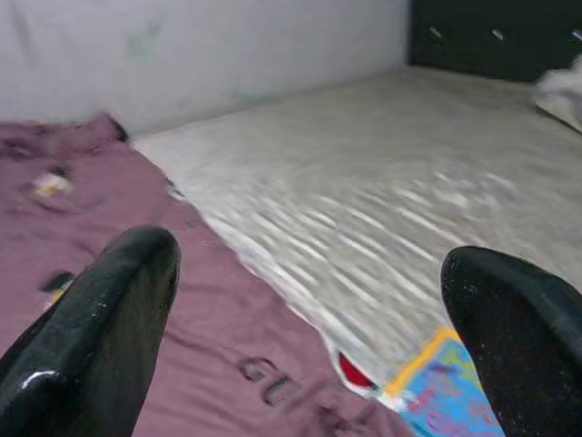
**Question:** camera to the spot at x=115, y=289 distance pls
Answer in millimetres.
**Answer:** 69 millimetres

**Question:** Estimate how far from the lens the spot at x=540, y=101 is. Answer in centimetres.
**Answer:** 122.3 centimetres

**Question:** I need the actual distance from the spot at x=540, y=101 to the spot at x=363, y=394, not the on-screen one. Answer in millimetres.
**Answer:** 1121 millimetres

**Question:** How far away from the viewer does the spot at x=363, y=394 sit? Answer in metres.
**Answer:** 0.462 metres

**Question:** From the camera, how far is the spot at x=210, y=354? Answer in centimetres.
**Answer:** 52.5 centimetres

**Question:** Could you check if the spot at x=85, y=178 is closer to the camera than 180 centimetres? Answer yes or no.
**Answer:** Yes

